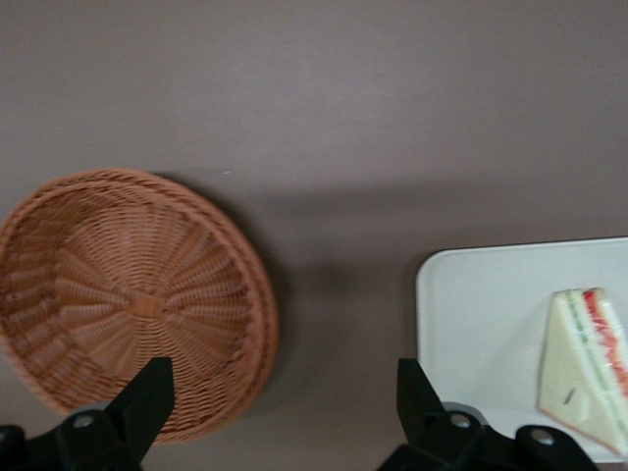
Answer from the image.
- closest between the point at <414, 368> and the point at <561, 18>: The point at <414, 368>.
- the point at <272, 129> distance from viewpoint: 37.1 cm.
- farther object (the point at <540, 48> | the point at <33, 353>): The point at <33, 353>.
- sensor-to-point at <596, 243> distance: 37.8 cm.
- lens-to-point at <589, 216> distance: 37.3 cm.
